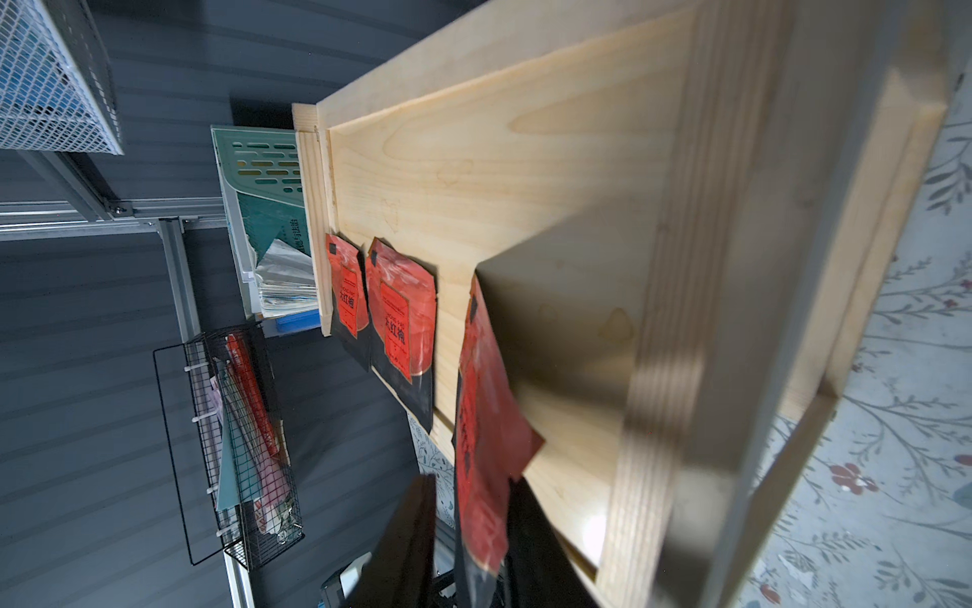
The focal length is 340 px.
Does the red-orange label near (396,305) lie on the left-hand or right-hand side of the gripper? I'd say left.
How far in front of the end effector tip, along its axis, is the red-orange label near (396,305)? The red-orange label near (396,305): 4.1 inches.
